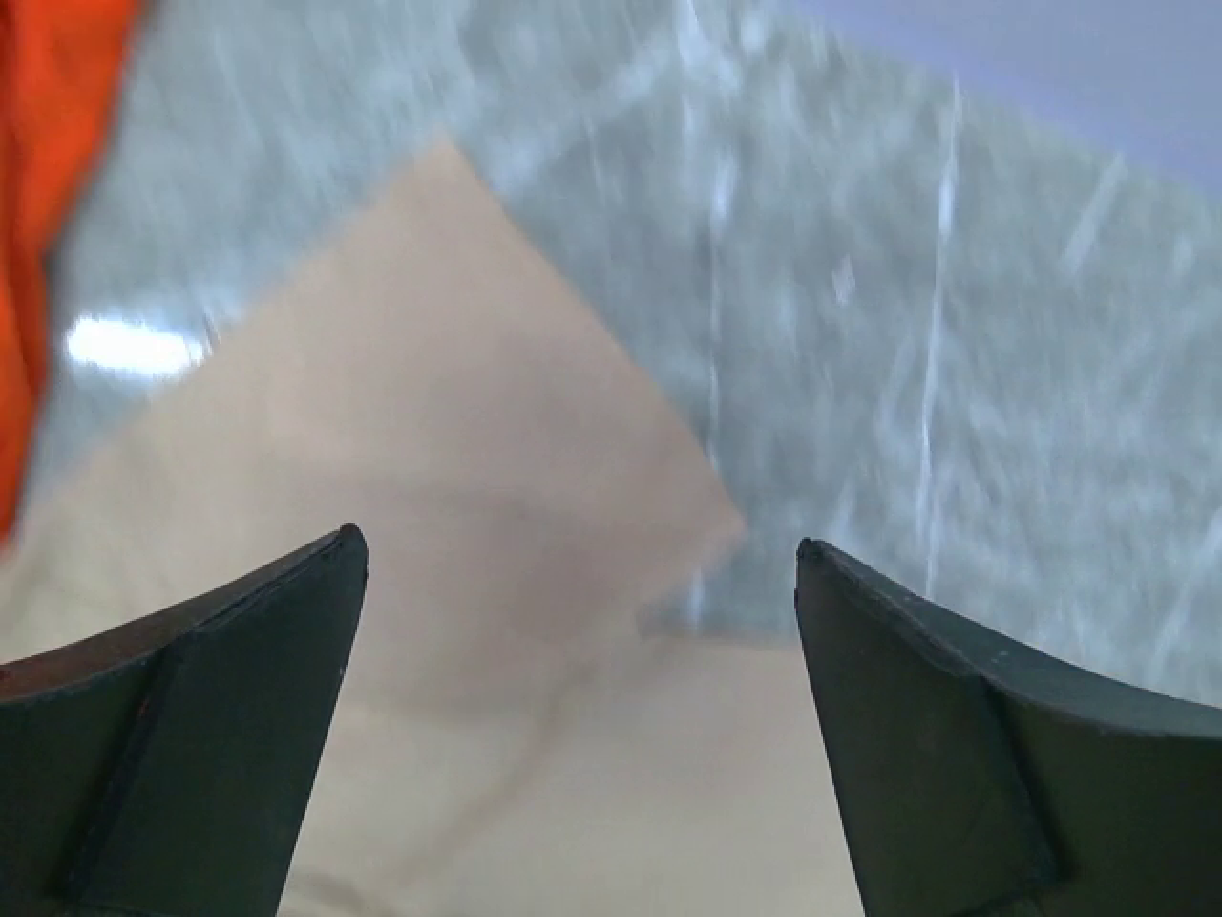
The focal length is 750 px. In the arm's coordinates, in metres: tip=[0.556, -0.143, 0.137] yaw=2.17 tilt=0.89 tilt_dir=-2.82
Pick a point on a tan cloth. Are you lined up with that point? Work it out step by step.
Tan cloth: at (531, 759)
Going straight down, the gripper lands at: (488, 501)
Error right in the image ≈ 0.016 m
Error up in the image ≈ -0.096 m
Image right, in the arm's axes = (cos(yaw), sin(yaw)) = (cos(2.17), sin(2.17)) = (-0.564, 0.826)
Image up, in the arm's axes = (-sin(yaw), cos(yaw)) = (-0.826, -0.564)
Move = error right × image right + error up × image up = 0.016 × (-0.564, 0.826) + (-0.096) × (-0.826, -0.564) = (0.070, 0.067) m
New position = tip + move = (0.556, -0.143) + (0.070, 0.067) = (0.626, -0.076) m
Distance to move = √(0.070² + 0.067²) = 0.097 m
Lined up (within 0.02 m)? 0.097 ≥ 0.02, so no
